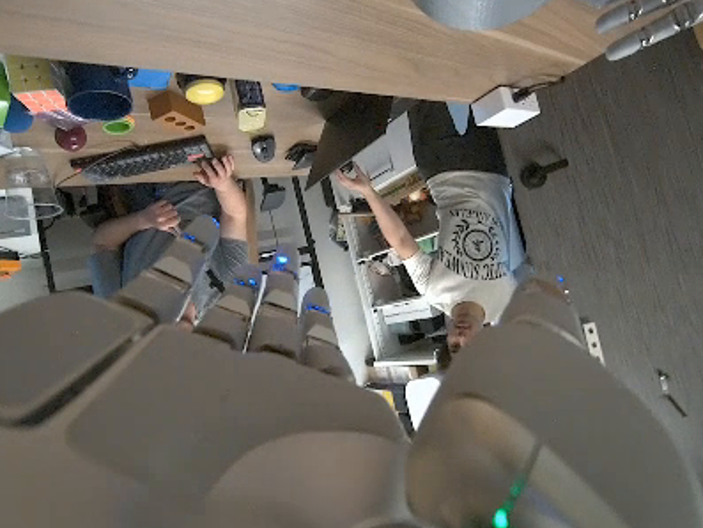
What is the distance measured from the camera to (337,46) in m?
0.45

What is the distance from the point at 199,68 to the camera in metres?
0.42

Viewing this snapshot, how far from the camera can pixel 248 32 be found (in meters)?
0.39

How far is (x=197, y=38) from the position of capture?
0.37 meters
